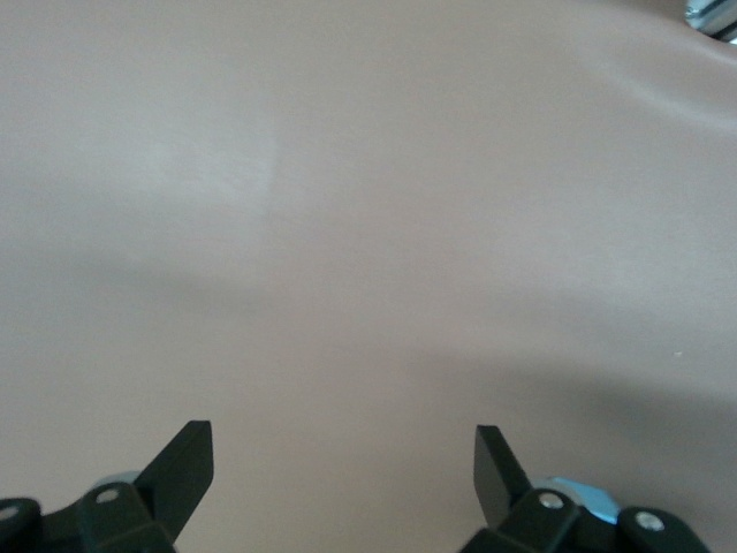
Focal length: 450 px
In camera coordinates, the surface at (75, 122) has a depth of 50.0 cm.
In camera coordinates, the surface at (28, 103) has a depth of 50.0 cm.
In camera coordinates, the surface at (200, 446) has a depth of 14.1 cm.
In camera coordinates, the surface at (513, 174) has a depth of 47.8 cm.
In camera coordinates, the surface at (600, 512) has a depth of 48.7 cm.
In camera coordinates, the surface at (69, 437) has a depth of 54.2 cm.
